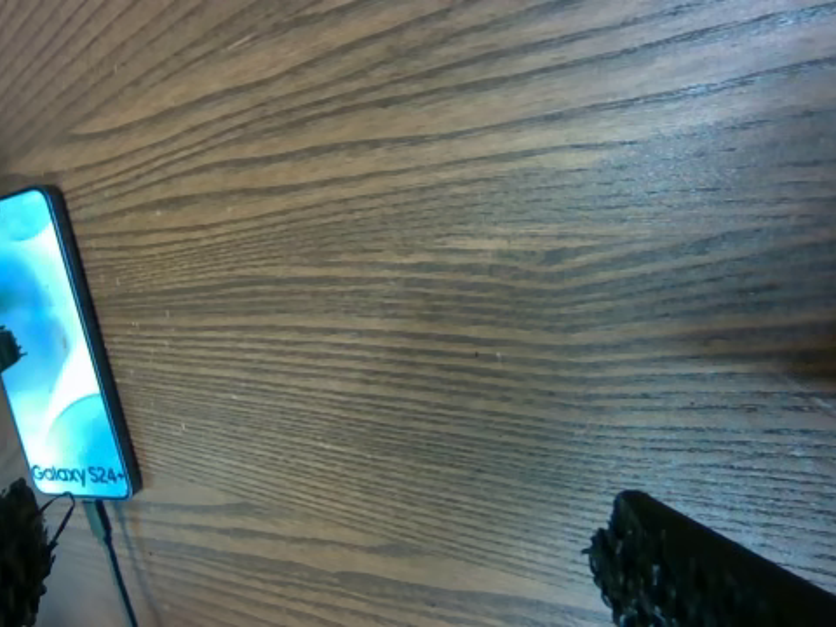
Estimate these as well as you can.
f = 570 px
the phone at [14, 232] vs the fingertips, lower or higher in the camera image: higher
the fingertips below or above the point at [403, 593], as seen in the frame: above
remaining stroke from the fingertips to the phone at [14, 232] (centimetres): 18.8
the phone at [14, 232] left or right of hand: left
